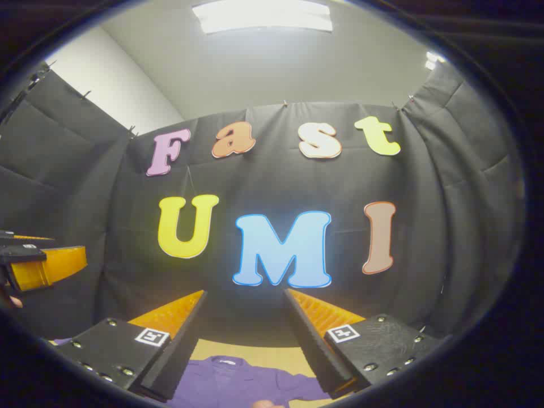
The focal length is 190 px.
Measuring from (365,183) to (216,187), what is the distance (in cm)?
57.2

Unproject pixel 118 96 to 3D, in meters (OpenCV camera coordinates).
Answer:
(-1.299, -1.133, 0.897)

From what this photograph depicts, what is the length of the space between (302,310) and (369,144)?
77.3 centimetres

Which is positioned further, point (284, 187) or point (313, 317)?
point (284, 187)

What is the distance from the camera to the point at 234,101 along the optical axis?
73.14 inches

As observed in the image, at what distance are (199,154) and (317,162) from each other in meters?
0.500

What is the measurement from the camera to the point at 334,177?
640 mm

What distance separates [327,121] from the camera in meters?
0.714

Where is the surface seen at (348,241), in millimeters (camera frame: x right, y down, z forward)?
(264, 139, 573)

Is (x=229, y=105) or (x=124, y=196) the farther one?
(x=229, y=105)

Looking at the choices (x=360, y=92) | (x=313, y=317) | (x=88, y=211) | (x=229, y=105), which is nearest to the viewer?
(x=313, y=317)

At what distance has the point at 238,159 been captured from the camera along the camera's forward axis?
0.697 m

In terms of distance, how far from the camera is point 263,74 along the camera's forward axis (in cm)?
147.9

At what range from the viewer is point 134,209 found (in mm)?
673

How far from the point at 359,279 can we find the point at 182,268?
0.644 m

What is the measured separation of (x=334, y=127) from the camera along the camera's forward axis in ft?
2.302

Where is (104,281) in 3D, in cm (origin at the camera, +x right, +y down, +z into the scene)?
(-80.3, 44.1, 52.5)

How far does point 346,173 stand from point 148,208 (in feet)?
2.753

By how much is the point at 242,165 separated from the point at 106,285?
93.5 centimetres

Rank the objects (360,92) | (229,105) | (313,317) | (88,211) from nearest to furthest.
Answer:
(313,317)
(88,211)
(360,92)
(229,105)

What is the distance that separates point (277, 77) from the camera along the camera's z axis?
151.9 cm

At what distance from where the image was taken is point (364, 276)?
1.753 ft

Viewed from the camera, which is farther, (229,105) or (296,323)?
(229,105)
